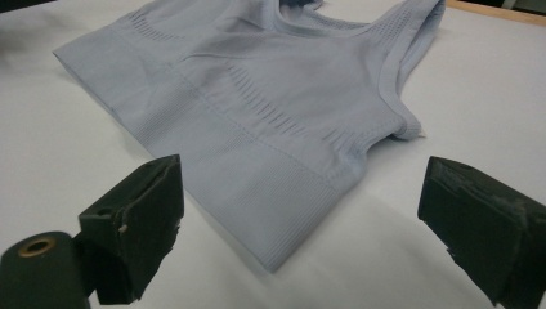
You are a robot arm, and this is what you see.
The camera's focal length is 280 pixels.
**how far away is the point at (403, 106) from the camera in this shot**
approx. 0.204 m

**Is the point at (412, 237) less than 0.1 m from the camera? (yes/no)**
no

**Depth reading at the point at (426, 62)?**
approx. 0.268 m

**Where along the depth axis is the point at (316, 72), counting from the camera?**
approx. 0.234 m

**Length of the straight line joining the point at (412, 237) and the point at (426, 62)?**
approx. 0.195 m

